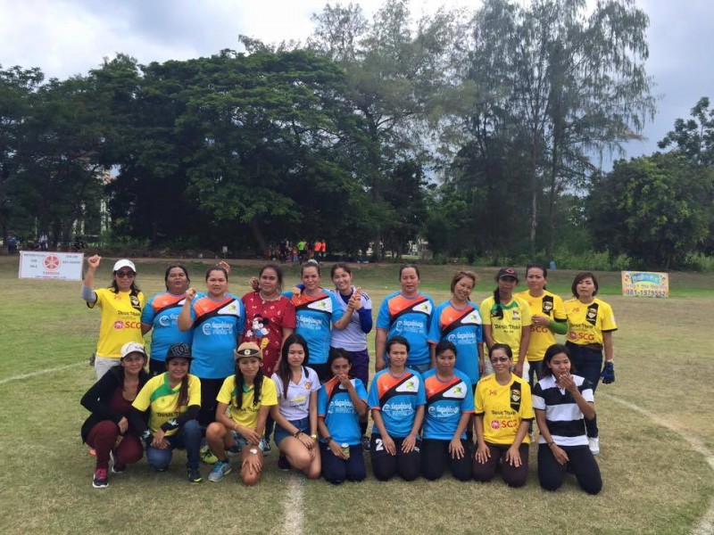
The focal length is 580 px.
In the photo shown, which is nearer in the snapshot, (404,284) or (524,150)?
(404,284)

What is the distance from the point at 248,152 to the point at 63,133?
887 cm

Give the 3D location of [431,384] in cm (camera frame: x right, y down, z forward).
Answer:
(61, 96, 475)

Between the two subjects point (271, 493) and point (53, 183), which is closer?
point (271, 493)

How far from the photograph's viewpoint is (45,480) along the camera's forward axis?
435 cm

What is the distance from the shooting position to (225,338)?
4785mm

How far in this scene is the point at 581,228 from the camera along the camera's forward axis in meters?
37.5

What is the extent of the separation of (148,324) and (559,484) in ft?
11.7

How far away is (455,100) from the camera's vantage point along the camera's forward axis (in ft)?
102

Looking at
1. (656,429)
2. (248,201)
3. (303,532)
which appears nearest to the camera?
(303,532)

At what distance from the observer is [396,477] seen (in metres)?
4.54

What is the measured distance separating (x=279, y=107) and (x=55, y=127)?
1079cm

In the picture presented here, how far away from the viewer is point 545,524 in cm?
380

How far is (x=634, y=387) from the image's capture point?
769cm

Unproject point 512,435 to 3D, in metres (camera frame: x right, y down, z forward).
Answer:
(1.25, 1.35, 4.63)

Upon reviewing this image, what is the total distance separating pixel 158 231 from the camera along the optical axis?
115 feet

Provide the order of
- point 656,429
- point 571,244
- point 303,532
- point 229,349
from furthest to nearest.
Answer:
point 571,244 → point 656,429 → point 229,349 → point 303,532

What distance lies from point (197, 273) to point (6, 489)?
23.3 meters

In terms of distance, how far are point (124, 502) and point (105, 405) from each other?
0.77 meters

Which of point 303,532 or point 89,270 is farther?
point 89,270

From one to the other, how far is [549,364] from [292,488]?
7.27 ft

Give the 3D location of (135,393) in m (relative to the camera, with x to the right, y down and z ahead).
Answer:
(-1.74, 0.99, 4.53)

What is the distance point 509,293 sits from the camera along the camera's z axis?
514 centimetres
